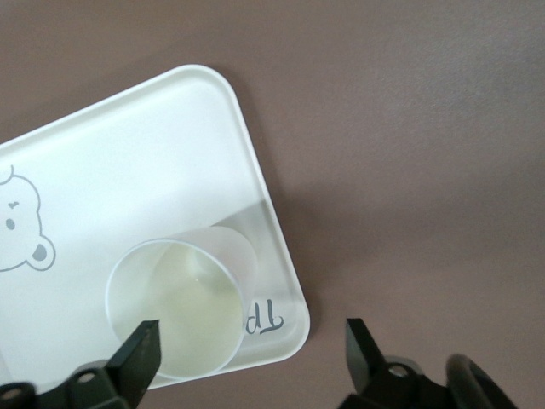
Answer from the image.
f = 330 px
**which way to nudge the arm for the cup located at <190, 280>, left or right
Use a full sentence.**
In the photo, the cup located at <190, 280> is found to the left of the gripper.

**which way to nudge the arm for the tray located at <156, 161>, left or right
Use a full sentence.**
In the photo, the tray located at <156, 161> is found to the left of the gripper.

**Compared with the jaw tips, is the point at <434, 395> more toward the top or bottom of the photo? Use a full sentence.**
The point at <434, 395> is nearer the bottom of the photo than the jaw tips.

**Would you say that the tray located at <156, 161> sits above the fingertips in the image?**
Yes.

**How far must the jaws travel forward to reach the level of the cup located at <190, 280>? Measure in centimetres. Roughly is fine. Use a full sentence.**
The gripper's remaining advance to be level with the cup located at <190, 280> is 8 centimetres.

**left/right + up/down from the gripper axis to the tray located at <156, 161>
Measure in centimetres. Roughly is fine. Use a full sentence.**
Move the gripper 8 centimetres to the left and 8 centimetres up.

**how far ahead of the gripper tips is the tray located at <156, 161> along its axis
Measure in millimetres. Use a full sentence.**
Ignoring sideways offset, the tray located at <156, 161> is ahead of the fingertips along the tool axis by 92 millimetres.

